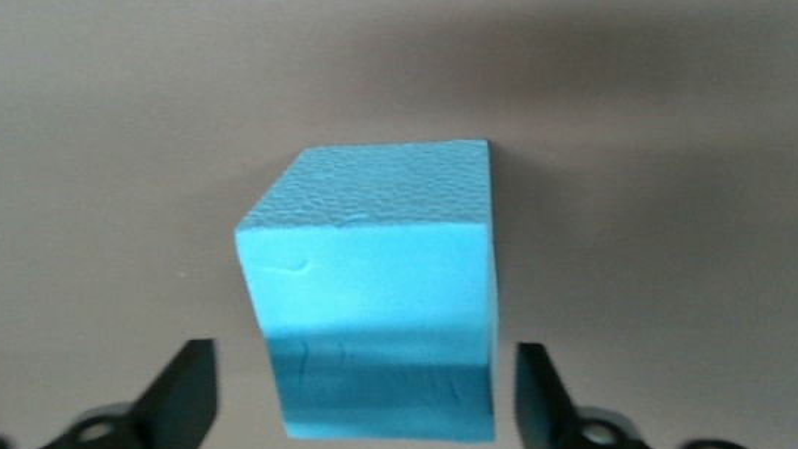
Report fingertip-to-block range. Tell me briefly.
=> roughly 4.7 centimeters
